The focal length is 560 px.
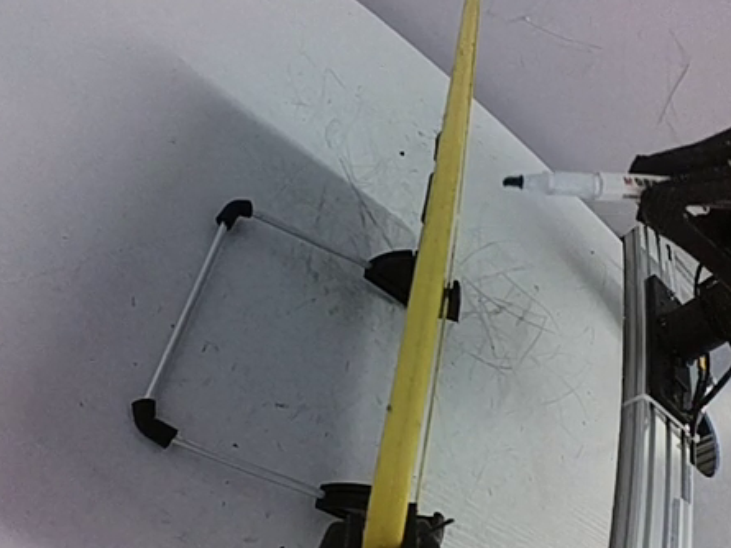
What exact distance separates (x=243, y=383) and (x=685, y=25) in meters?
0.594

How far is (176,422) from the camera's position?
10.11 inches

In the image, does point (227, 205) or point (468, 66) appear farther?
point (227, 205)

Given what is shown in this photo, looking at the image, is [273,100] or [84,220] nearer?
[84,220]

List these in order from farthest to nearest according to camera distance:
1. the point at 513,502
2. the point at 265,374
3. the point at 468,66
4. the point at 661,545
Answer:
the point at 661,545
the point at 513,502
the point at 265,374
the point at 468,66

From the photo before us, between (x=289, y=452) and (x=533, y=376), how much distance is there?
22.6cm

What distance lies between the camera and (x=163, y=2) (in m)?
0.417

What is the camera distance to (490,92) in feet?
2.157

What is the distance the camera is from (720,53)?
1.707 feet

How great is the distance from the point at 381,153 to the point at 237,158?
0.144 meters

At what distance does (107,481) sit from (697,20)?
2.250 ft

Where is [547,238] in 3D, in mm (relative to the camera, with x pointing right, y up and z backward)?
(190, 36, -560)

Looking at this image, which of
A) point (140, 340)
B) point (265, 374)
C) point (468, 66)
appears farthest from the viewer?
point (265, 374)

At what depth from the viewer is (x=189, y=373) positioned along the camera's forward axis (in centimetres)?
27.4

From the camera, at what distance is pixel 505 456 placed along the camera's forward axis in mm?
365

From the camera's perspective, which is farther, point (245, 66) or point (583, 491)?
point (245, 66)

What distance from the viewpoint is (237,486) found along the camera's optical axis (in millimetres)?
256

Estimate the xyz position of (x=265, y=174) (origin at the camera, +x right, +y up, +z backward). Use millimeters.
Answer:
(-69, 68, -379)

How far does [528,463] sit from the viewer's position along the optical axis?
1.226 ft

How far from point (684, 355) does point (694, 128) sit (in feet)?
0.901

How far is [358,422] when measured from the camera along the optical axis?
1.035 ft

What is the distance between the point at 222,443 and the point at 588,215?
1.794 feet

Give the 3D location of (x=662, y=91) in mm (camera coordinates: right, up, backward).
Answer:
(352, 215, -574)
